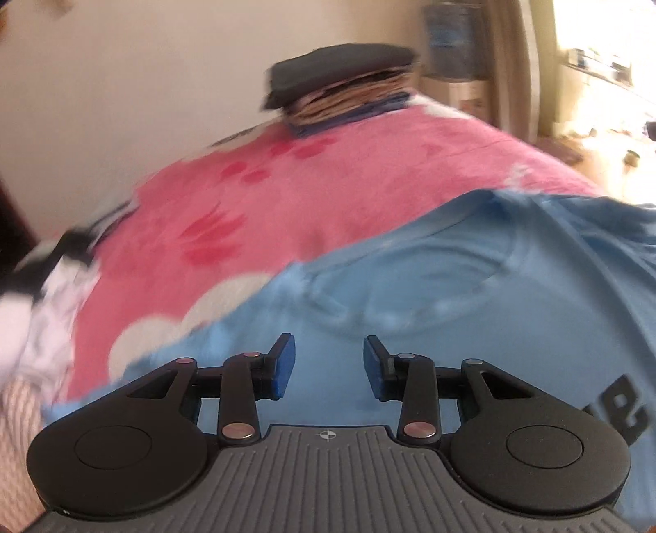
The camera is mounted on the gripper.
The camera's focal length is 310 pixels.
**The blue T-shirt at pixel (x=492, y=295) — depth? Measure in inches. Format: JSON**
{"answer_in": 8}

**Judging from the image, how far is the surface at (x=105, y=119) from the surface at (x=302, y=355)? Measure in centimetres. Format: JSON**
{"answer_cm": 151}

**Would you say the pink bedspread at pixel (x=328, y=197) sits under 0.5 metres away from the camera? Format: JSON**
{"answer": true}

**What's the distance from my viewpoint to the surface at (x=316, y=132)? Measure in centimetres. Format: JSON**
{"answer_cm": 50}

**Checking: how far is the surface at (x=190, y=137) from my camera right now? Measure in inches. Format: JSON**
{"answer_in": 49}

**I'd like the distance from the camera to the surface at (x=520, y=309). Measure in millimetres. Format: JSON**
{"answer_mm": 181}

